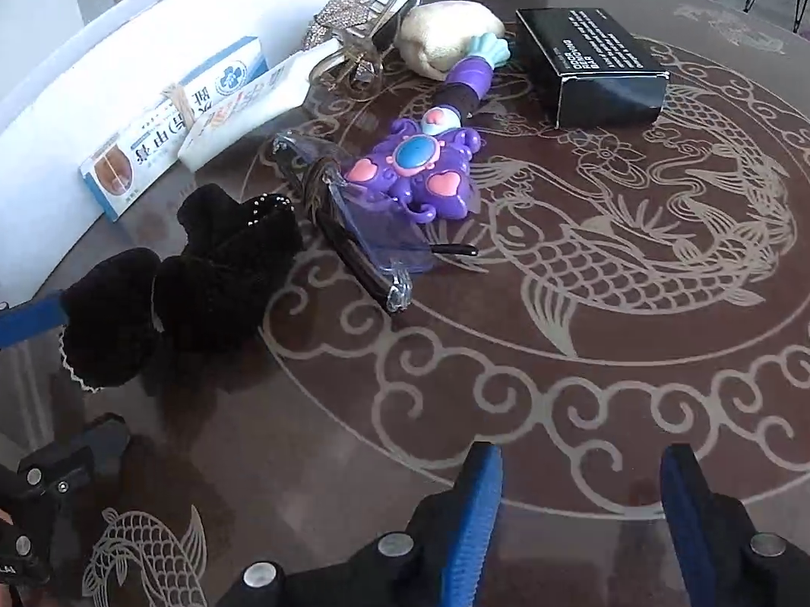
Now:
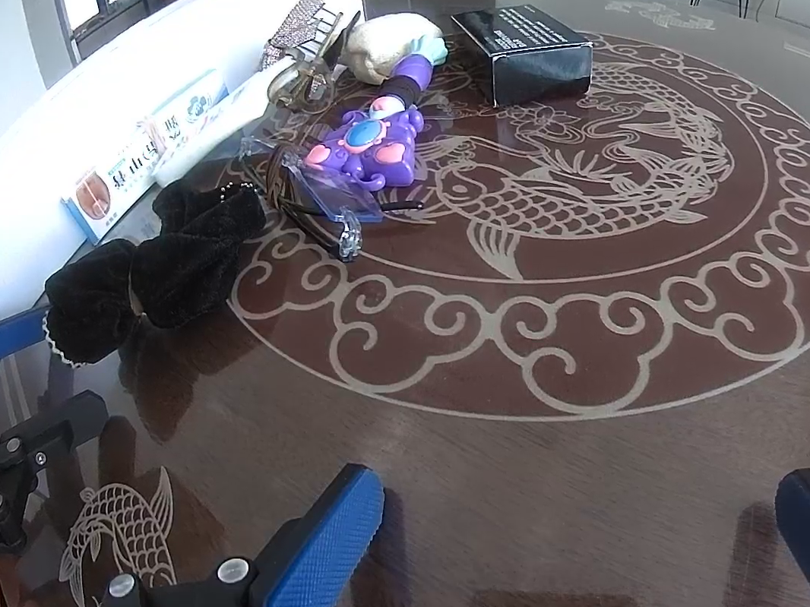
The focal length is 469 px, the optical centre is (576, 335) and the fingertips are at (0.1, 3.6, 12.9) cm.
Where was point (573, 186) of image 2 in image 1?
[634, 245]
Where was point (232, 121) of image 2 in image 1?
[269, 107]
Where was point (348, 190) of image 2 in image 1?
[393, 218]
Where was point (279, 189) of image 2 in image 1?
[317, 204]
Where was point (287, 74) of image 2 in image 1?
[333, 59]
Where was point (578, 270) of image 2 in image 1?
[633, 353]
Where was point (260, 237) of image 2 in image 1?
[294, 255]
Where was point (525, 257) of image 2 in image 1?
[580, 330]
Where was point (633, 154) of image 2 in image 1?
[698, 211]
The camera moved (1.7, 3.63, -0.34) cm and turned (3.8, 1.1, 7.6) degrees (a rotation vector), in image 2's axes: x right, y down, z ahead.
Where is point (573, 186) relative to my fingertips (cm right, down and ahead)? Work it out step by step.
In image 1: (634, 245)
Lens distortion: small
With the camera's turn undone = (634, 245) rotated by (-3.8, -1.1, -7.6) degrees = (614, 271)
Shift in y = 271 - 186 = 85 px
Pixels from centre = 271 - 335 = -64 px
Depth = (focal length * move down - pixels from centre * move ahead) / shift = (469 * 3.63 - (-64) * (-0.34)) / 85 = (1702.47 - 21.76) / 85 = 1680.71 / 85 = 19.8 cm
Right of the camera ≈ -0.1 cm
Down from the camera ≈ -6.5 cm
From the fingertips = (right, down, depth) - fingertips = (-0.1, -6.5, 19.8) - (0.1, 3.6, 12.9) = (-0.2, -10.1, 6.9) cm
Between the fingers? no
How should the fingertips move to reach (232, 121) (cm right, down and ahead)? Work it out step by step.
In image 1: (269, 107)
Lens distortion: too large to triangulate
Estimated depth ≈ 18.2 cm
Right of the camera ≈ -18.5 cm
Down from the camera ≈ -11.6 cm
From the fingertips = (right, down, depth) - fingertips = (-18.5, -11.6, 18.2) - (0.1, 3.6, 12.9) = (-18.6, -15.2, 5.3) cm
Between the fingers? no
